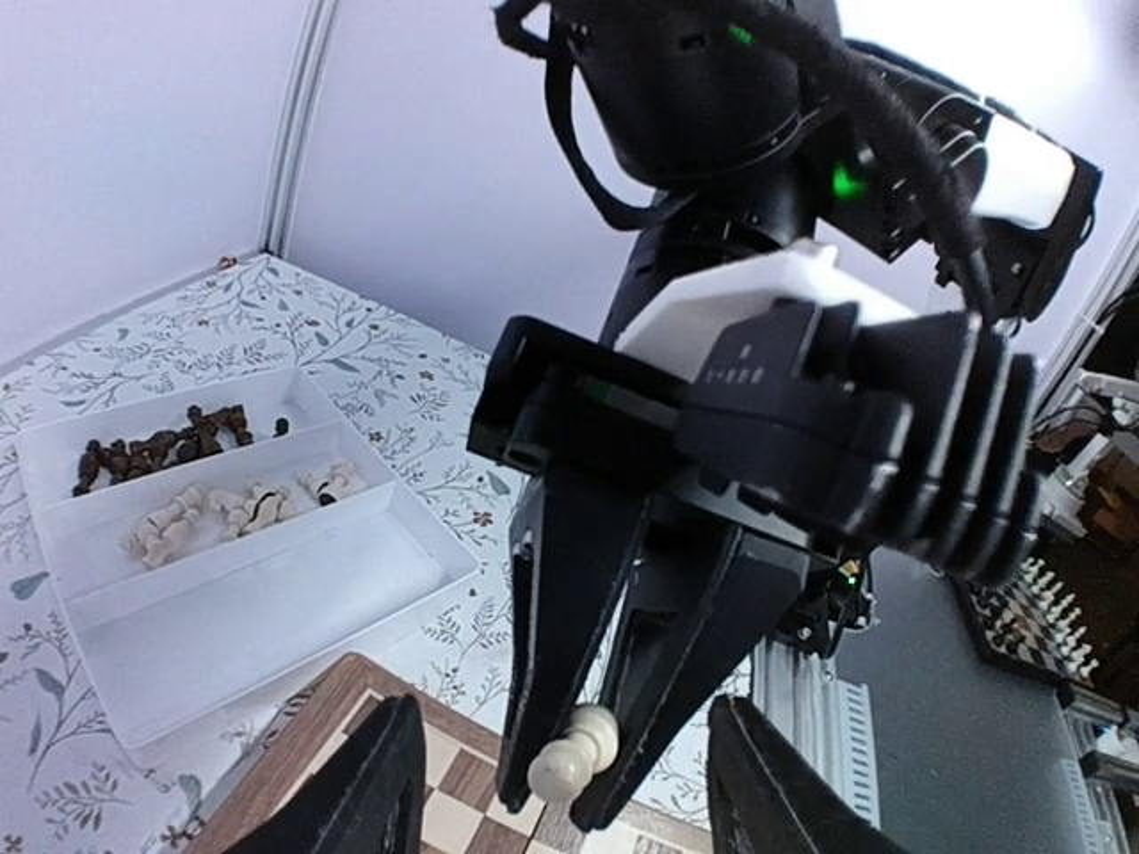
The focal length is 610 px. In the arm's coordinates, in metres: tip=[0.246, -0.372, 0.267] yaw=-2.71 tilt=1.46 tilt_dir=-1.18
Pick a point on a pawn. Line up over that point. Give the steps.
Pawn: pixel (566, 764)
Spot straight below the gripper: (566, 725)
Offset right in the picture ~ 0.006 m
Offset up in the picture ~ 0.002 m
Picture right, in the arm's axes = (cos(yaw), sin(yaw)) = (cos(-2.71), sin(-2.71)) = (-0.908, -0.418)
Picture up, in the arm's axes = (-sin(yaw), cos(yaw)) = (0.418, -0.908)
Move = offset right * picture right + offset up * picture up = 0.006 * (-0.908, -0.418) + 0.002 * (0.418, -0.908) = (-0.005, -0.004) m
New position = tip + move = (0.246, -0.372) + (-0.005, -0.004) = (0.241, -0.376) m
Length of the move = sqrt((-0.005)**2 + (-0.004)**2) = 0.006 m
Lined up before moving (within 0.02 m)? 0.006 < 0.02, so yes
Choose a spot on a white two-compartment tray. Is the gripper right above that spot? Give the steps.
White two-compartment tray: pixel (210, 627)
Spot straight below the gripper: (566, 725)
Offset right in the picture ~ -0.142 m
Offset up in the picture ~ 0.150 m
Picture right, in the arm's axes = (cos(yaw), sin(yaw)) = (cos(-2.71), sin(-2.71)) = (-0.908, -0.418)
Picture up, in the arm's axes = (-sin(yaw), cos(yaw)) = (0.418, -0.908)
Move = offset right * picture right + offset up * picture up = -0.142 * (-0.908, -0.418) + 0.150 * (0.418, -0.908) = (0.192, -0.077) m
New position = tip + move = (0.246, -0.372) + (0.192, -0.077) = (0.438, -0.449) m
Length of the move = sqrt(0.192**2 + (-0.077)**2) = 0.207 m
Lined up (within 0.02 m)? 0.207 >= 0.02, so no
